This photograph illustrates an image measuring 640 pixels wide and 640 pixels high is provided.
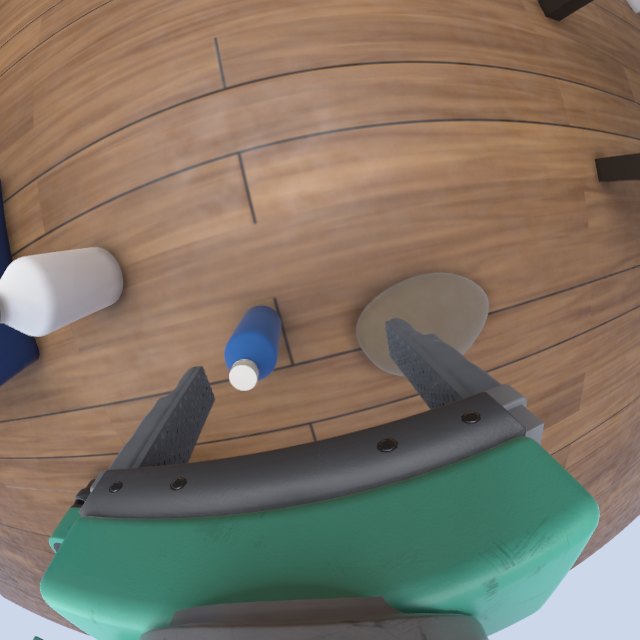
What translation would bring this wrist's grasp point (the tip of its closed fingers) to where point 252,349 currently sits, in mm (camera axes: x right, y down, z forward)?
(-66, 10, 185)

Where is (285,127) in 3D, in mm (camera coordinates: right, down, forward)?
(-58, -324, 462)

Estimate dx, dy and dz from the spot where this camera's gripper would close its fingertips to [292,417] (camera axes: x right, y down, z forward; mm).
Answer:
(-40, 167, 417)

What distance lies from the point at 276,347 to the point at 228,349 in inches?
2.48

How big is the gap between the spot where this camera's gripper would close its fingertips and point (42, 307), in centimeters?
35.7

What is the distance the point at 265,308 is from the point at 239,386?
0.201 meters

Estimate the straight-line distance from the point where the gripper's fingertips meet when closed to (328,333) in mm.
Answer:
379

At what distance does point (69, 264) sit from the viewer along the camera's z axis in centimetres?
35.5

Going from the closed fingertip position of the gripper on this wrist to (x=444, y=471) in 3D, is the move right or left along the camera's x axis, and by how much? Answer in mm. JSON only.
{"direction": "right", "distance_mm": 37}

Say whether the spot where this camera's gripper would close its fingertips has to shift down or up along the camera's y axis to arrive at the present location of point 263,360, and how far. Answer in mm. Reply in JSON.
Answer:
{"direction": "down", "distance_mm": 24}

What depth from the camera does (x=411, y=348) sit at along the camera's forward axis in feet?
0.453

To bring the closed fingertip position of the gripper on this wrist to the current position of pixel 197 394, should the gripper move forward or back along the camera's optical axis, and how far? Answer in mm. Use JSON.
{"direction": "back", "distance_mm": 25}

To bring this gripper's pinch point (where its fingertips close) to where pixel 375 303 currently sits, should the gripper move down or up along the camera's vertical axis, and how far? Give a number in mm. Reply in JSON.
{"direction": "up", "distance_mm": 51}

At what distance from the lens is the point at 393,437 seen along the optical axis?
6.7 cm

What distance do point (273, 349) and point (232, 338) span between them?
0.054m

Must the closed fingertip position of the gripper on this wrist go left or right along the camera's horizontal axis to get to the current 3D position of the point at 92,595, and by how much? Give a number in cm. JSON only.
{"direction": "left", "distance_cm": 2.8}

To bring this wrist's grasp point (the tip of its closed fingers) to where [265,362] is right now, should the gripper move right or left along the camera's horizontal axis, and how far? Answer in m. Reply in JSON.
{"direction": "left", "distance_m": 0.052}

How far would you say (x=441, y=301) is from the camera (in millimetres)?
506

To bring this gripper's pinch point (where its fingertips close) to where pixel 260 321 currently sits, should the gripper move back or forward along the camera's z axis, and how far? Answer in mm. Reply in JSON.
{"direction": "forward", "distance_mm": 253}

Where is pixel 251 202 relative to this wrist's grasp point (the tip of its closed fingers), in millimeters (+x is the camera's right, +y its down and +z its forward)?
(-100, -220, 308)
